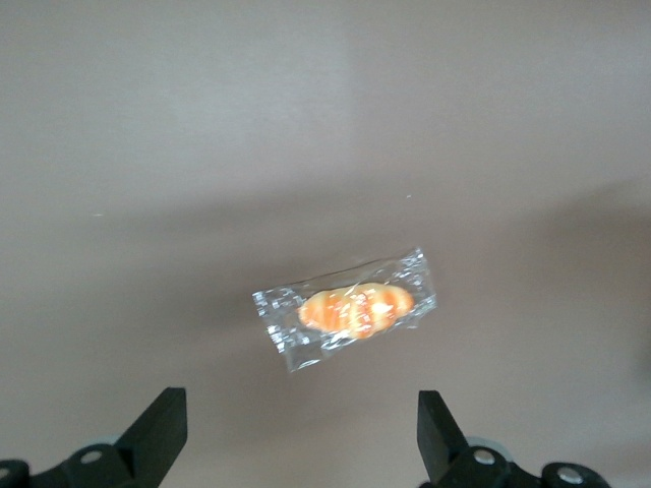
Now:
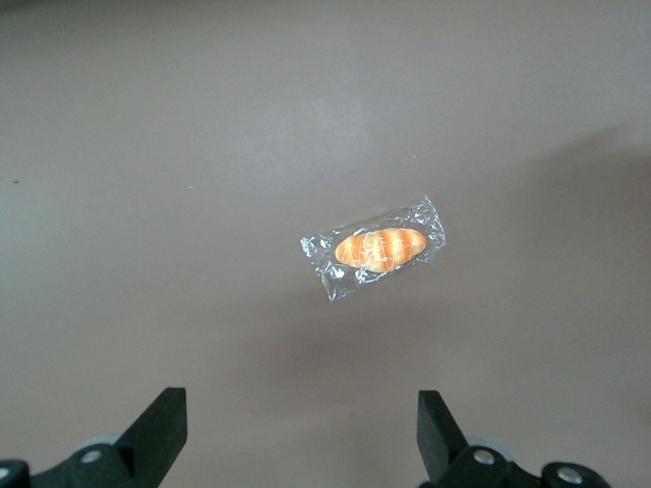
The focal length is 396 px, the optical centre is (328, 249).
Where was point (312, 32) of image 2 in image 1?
[289, 14]
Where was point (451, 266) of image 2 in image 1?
[435, 329]
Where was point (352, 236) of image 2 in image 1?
[323, 294]
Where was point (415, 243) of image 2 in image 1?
[401, 307]
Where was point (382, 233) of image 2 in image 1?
[363, 295]
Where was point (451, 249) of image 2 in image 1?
[438, 310]
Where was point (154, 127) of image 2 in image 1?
[37, 126]
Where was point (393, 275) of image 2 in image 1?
[370, 340]
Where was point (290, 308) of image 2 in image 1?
[237, 379]
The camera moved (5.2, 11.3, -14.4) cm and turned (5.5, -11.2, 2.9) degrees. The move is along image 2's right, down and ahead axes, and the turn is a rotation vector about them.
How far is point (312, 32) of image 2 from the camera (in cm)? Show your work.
Same point in image 1: (289, 14)
Lens distortion: small
With the camera's turn undone = (289, 14) rotated by (-5.5, 11.2, -2.9) degrees = (356, 64)
Disparity in x = 356 - 312 = 44 px
Pixels from centre = 356 - 328 = 28 px
Depth = (focal length × move right - pixels from centre × move ahead) / disparity = (396 × 5.2 - 28 × (-14.4)) / 44 = (2059.2 - (-403.2)) / 44 = 2462.4 / 44 = 56.0 cm
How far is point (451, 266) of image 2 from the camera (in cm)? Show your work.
Same point in image 1: (435, 329)
Lens distortion: small
With the camera's turn undone = (435, 329) rotated by (-5.5, 11.2, -2.9) degrees = (533, 369)
Disparity in y = 369 - 266 = 103 px
Pixels from centre = 369 - 249 = 120 px
Depth = (focal length × move down - pixels from centre × move ahead) / disparity = (396 × 11.3 - 120 × (-14.4)) / 103 = (4474.8 - (-1728)) / 103 = 6202.8 / 103 = 60.2 cm
